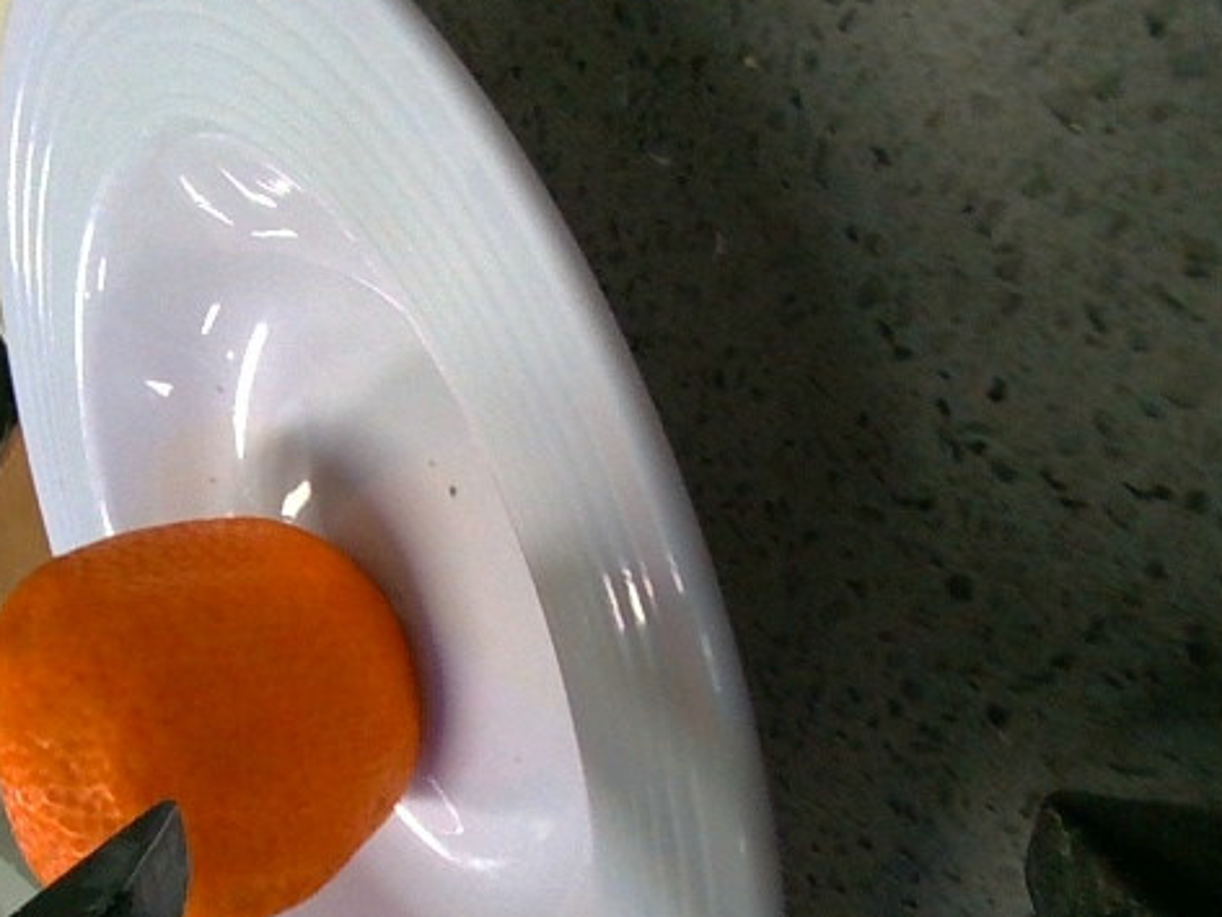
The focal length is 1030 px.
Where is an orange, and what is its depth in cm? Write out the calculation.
Pixel: (213, 667)
Edge pixels: (0, 790), (410, 654)
Size in pixels = sqrt((410 - 0)^2 + (790 - 654)^2) = 432 px
Physical size: about 6.7 cm
Distance = focal length * physical size / size in pixels = 1030 * 6.7 / 432 = 16.0 cm
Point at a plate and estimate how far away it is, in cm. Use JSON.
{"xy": [293, 283], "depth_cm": 16.0}
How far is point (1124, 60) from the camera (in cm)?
7.4
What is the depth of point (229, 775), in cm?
15.2
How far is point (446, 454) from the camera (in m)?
0.15
